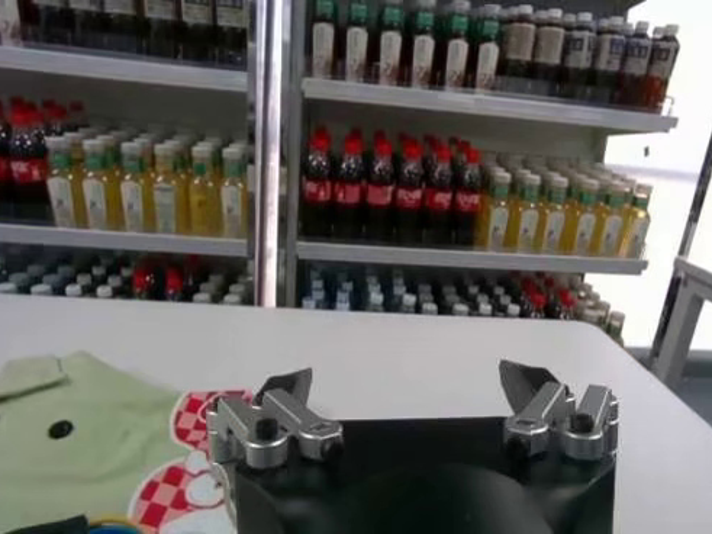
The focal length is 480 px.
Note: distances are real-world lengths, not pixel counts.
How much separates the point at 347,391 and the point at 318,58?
0.822 metres

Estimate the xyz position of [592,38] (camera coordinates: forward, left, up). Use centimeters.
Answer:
(104.8, -53.7, 51.9)

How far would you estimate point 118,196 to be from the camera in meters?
1.112

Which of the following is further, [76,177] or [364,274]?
[364,274]

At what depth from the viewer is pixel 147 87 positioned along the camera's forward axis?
134.6cm

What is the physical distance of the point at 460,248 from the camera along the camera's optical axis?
1.147 metres

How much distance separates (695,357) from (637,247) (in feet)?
4.052

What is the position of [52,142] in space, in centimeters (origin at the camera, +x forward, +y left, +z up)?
(107.0, 63.7, 26.2)

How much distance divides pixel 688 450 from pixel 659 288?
163.3 centimetres

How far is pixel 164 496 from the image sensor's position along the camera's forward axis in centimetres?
31.8

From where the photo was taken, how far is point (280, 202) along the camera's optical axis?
1.043 m

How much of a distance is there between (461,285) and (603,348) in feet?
2.623

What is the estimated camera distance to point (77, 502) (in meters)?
0.316

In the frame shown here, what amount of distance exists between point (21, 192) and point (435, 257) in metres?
0.920

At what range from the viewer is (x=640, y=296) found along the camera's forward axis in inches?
69.80

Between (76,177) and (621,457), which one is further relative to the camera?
(76,177)

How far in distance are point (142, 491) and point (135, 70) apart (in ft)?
3.069

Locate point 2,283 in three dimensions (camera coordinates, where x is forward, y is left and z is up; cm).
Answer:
(118.7, 82.1, -3.9)

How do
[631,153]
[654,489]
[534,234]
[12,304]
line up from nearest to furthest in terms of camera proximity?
[654,489] → [12,304] → [534,234] → [631,153]

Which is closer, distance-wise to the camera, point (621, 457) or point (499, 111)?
point (621, 457)

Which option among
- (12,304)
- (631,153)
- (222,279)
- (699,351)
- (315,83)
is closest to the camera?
(12,304)

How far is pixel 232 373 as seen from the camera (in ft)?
1.527

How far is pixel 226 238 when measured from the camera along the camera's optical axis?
1119 mm
